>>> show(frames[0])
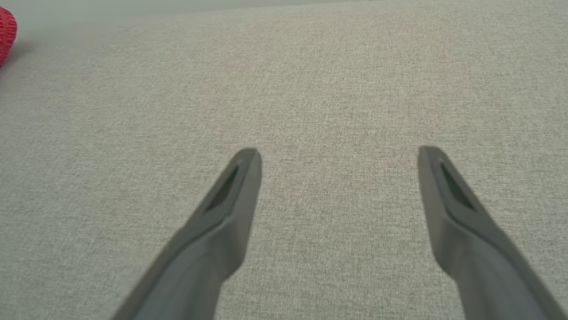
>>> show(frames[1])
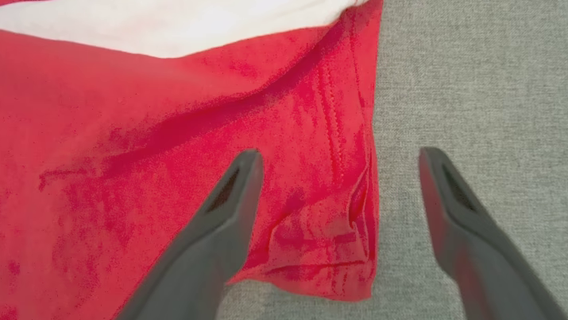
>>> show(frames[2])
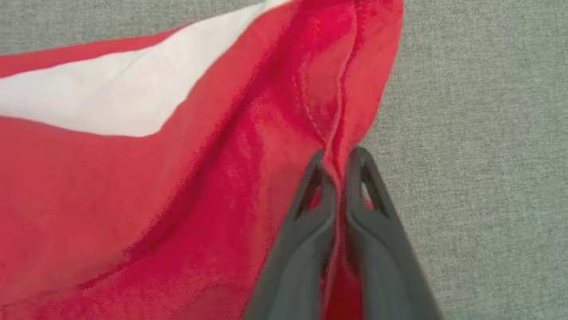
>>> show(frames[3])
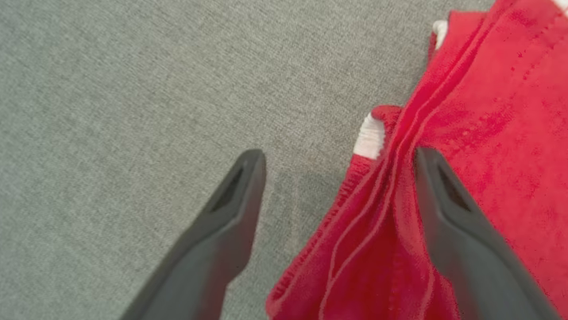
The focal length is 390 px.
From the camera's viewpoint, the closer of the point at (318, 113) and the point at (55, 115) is the point at (318, 113).
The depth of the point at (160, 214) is 18.0 cm.
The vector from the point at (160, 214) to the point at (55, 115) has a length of 7.1 cm.
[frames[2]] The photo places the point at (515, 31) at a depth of 18.1 cm.
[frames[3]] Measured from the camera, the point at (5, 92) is 19.9 cm away.
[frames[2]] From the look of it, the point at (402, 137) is 17.4 cm from the camera.
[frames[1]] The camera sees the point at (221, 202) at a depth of 9.1 cm.
